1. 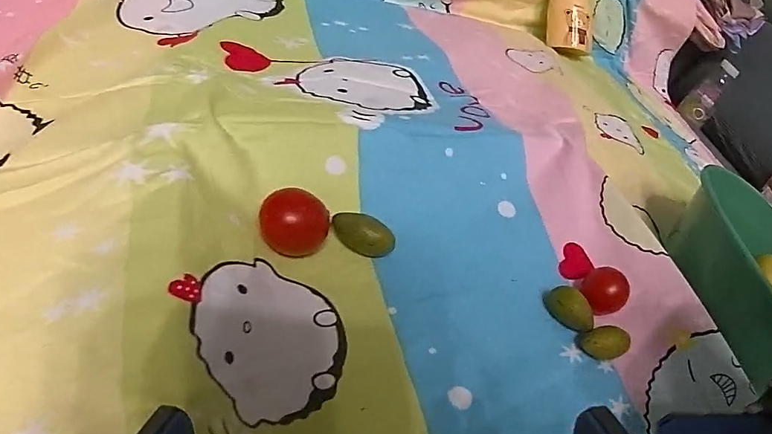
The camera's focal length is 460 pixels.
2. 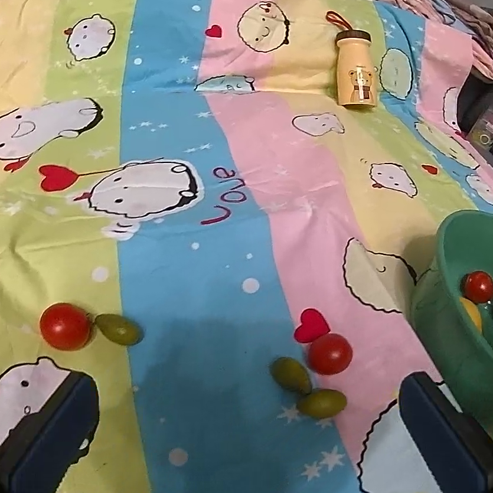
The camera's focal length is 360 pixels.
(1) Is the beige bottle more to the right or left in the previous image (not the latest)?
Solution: right
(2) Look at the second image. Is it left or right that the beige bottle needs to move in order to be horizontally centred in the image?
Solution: left
